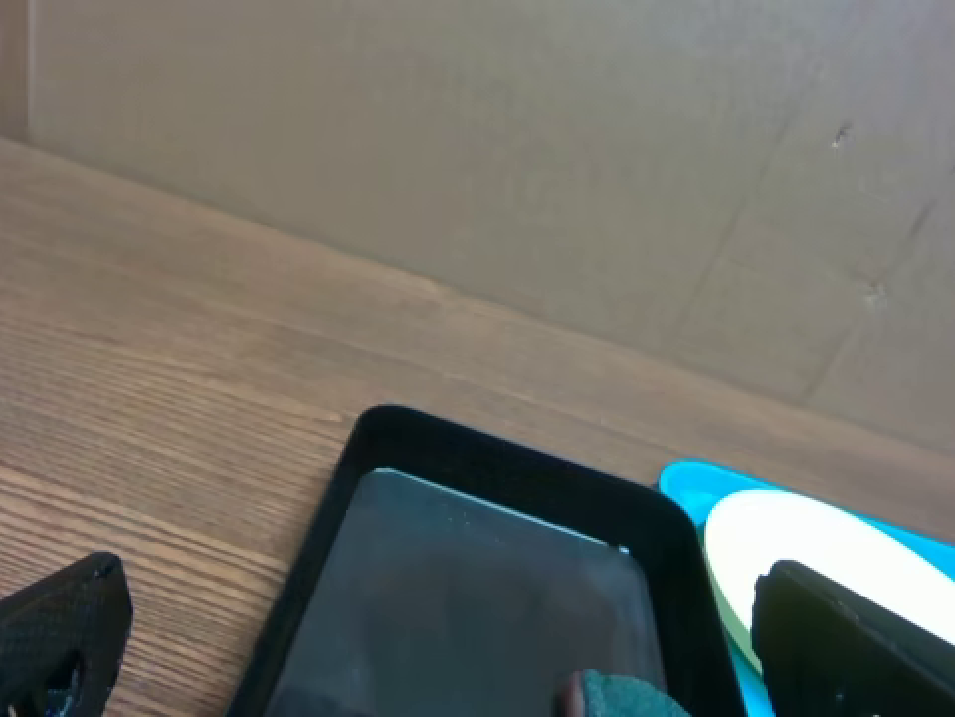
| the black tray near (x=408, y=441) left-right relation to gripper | Left. |
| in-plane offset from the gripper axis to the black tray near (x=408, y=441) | 1.9 centimeters to the left and 12.6 centimeters down. |
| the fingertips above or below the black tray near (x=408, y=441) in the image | Below. |
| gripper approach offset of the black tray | 23.2 centimeters. |
